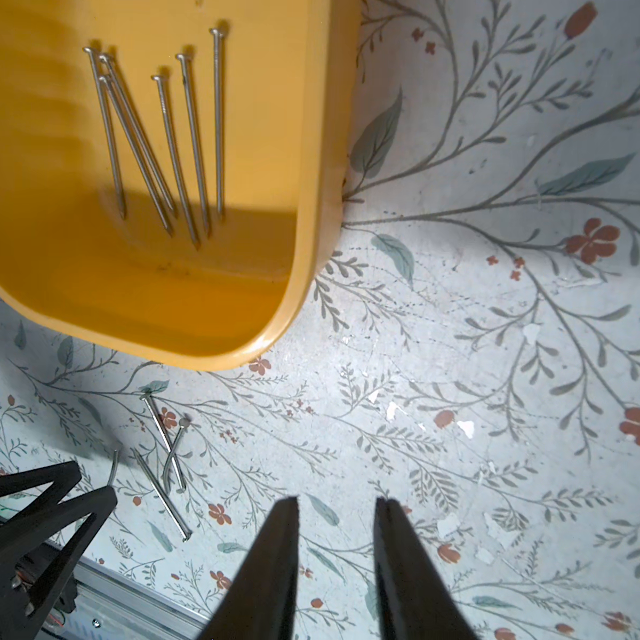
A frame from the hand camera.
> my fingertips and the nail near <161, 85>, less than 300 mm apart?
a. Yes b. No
a. Yes
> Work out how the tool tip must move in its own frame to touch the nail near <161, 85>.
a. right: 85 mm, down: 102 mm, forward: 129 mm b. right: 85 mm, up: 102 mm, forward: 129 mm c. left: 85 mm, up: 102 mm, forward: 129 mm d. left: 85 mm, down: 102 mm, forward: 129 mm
c. left: 85 mm, up: 102 mm, forward: 129 mm
